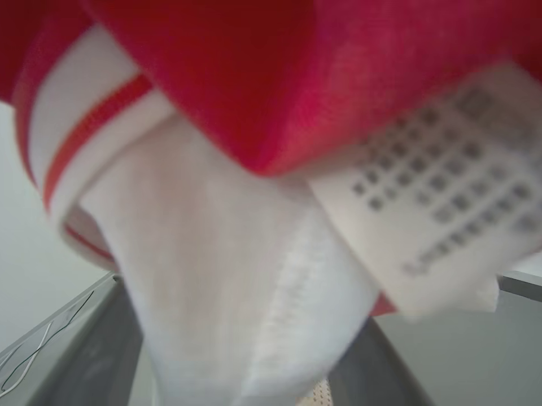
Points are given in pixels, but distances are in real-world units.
What's the length of the vector from pixel (456, 320) to pixel (21, 340)? A rough figure will do.
roughly 121 cm
is the camera less than 27 cm away from pixel (480, 338)
True or false?
False.
Give the depth of pixel (456, 320) relative to the camera. A rough figure will do.
Roughly 55 cm from the viewpoint.
Pixel (29, 318) is how far from the camera? A rough figure will do.
I'd say 74 cm.
Measure how far pixel (530, 285) and pixel (459, 343) are from each other. A rough figure will do.
The distance is about 16 cm.
Estimate depth: pixel (446, 352). A rough figure will do.
The depth is 51 cm.
Find out if pixel (21, 340) is farther than 40 cm from the camera
True or false?
True.
